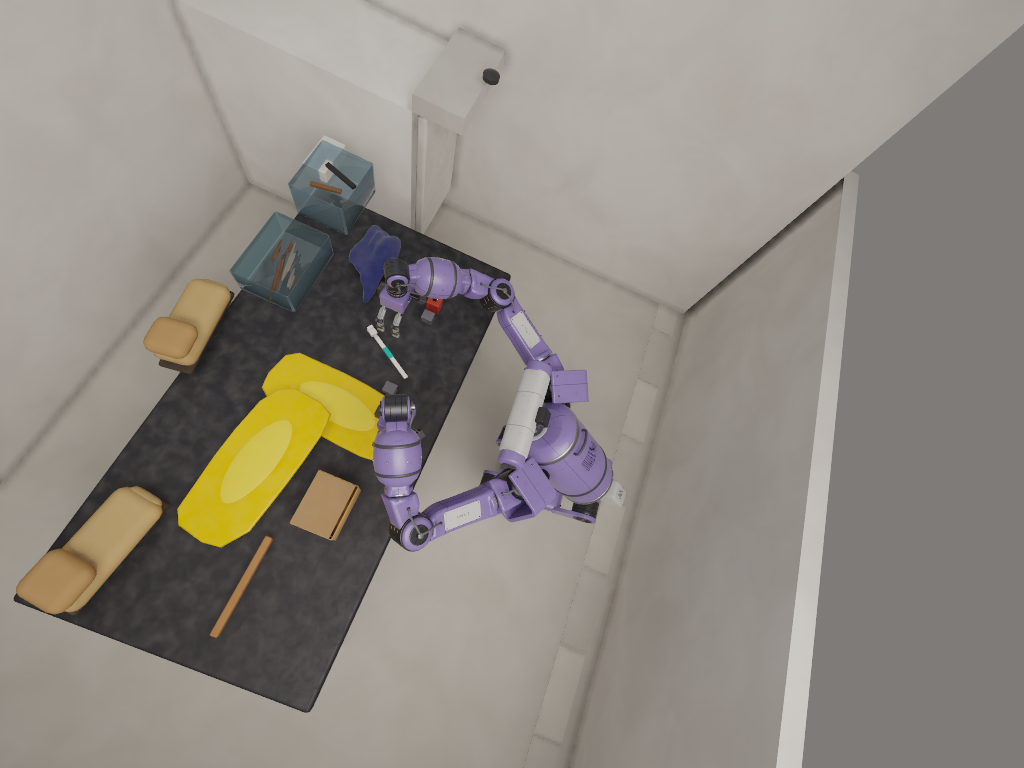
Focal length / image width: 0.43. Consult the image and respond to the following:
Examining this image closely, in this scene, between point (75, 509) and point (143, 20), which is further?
point (75, 509)

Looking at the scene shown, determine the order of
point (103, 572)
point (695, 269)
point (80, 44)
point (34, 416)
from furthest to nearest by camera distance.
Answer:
1. point (695, 269)
2. point (34, 416)
3. point (80, 44)
4. point (103, 572)

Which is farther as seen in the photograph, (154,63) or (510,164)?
(510,164)

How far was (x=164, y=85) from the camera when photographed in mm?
1945

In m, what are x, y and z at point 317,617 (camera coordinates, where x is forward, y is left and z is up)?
(1.445, 0.606, -0.728)

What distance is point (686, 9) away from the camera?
1633 mm

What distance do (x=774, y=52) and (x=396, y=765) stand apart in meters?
3.157

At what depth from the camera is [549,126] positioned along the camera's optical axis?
2.223 meters

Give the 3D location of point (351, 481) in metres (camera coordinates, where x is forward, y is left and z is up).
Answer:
(1.596, 0.553, -0.336)

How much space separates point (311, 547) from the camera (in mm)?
1505

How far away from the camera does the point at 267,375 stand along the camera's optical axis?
1.642 m

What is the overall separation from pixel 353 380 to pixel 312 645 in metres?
0.860

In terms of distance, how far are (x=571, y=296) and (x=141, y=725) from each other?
2.873 meters

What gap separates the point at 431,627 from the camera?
2.166 m

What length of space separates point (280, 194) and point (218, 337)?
144.6cm

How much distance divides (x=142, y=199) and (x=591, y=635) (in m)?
2.925

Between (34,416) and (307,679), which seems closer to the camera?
(307,679)

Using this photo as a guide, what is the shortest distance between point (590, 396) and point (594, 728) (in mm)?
1600

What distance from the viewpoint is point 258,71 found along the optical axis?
1.970 meters

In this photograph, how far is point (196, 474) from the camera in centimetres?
150.5

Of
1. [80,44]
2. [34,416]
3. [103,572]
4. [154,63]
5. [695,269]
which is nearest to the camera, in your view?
[103,572]

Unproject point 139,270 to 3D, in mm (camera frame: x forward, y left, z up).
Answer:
(2229, 1791, 546)

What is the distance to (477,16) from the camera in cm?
190.5
